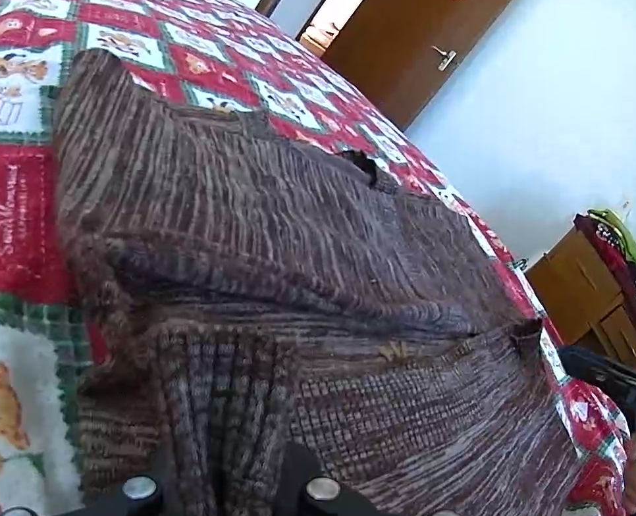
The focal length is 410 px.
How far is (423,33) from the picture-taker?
2.218 meters

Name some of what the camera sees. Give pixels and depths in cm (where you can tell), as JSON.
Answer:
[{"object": "wooden dresser", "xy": [592, 282]}, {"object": "brown knitted sweater", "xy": [276, 228], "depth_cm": 20.5}, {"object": "brown door", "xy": [433, 12], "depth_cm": 215.5}]

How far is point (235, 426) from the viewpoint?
82mm

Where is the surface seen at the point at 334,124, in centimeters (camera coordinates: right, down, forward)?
(2.7, -17.2, 50.1)

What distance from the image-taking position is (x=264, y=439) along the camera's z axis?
8.2 centimetres

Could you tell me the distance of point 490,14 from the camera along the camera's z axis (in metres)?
1.901

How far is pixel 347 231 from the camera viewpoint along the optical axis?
265 mm

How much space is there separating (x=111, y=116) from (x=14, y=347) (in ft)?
0.420

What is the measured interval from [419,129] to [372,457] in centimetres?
246.6

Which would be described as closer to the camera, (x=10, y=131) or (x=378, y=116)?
(x=10, y=131)

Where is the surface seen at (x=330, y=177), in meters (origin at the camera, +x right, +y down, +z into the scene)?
(0.011, -0.061, 0.303)

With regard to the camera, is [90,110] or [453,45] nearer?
[90,110]

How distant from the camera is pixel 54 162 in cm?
14.9

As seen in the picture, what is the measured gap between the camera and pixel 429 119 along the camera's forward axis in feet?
7.605

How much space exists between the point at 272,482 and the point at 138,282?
0.078 meters

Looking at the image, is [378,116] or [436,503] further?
[378,116]

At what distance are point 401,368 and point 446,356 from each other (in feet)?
0.196

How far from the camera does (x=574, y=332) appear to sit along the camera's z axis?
1.221m
